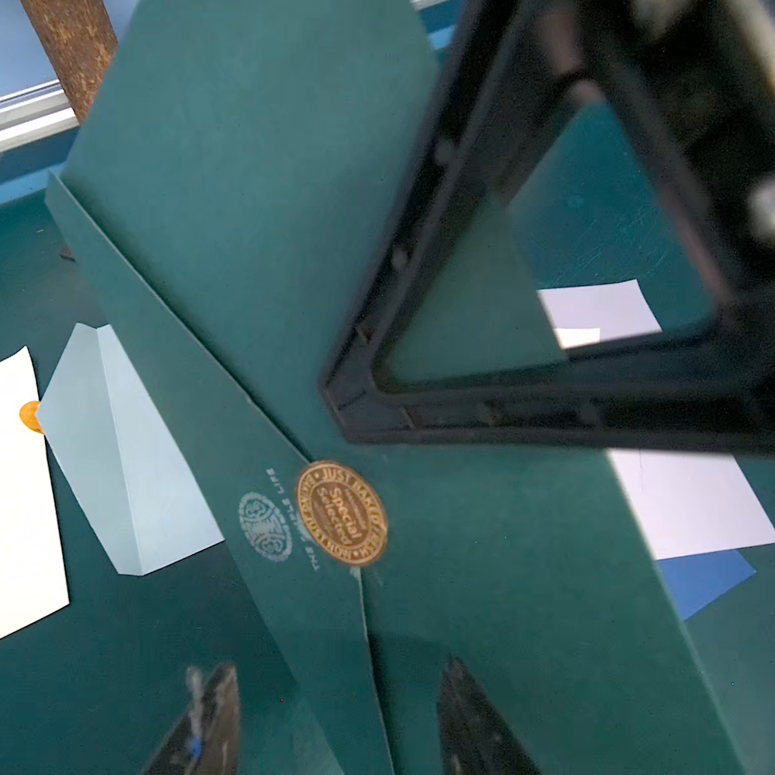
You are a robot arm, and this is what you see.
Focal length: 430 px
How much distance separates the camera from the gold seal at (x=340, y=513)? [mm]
111 millimetres

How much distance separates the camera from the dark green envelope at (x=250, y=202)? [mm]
100 millimetres

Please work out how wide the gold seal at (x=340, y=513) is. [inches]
1.1 inches

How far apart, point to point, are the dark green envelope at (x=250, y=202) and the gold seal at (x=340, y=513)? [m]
0.073 metres

